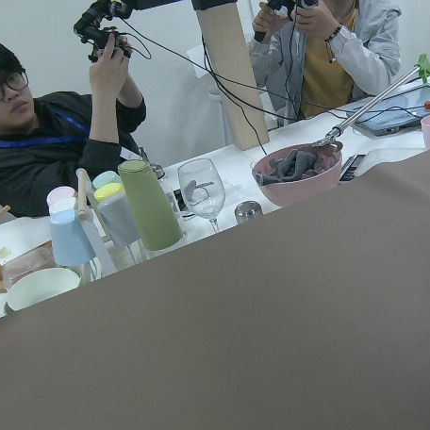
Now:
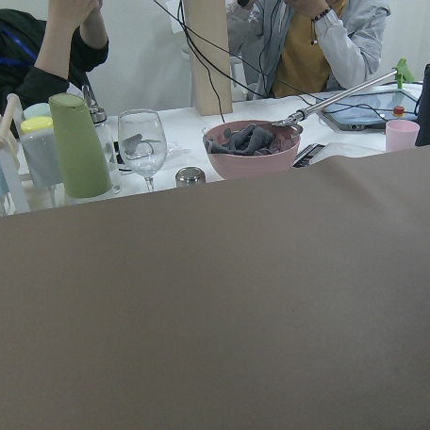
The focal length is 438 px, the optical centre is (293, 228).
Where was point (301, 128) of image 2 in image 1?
[340, 144]
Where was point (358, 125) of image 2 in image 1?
[393, 128]
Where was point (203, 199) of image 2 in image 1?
[267, 229]
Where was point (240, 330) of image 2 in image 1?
[332, 342]
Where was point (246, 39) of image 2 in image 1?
[270, 69]
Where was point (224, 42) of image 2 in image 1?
[251, 79]
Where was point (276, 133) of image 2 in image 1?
[318, 153]
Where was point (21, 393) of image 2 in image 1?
[155, 428]
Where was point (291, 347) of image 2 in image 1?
[382, 350]
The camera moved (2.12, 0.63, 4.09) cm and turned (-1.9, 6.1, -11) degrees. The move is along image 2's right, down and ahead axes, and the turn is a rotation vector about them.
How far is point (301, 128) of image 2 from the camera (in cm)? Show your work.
Match in image 1: (340, 144)
Lens distortion: small
With the camera's turn undone = (340, 144) rotated by (1.9, -6.1, 11) degrees = (310, 136)
Shift in x = 310 - 301 = 9 px, too small to triangulate
Depth ≈ 89.0 cm
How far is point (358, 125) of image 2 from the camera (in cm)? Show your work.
Match in image 1: (393, 128)
Lens distortion: small
With the camera's turn undone = (393, 128) rotated by (1.9, -6.1, 11) degrees = (364, 131)
Shift in x = 364 - 358 = 6 px, too small to triangulate
Depth ≈ 117.7 cm
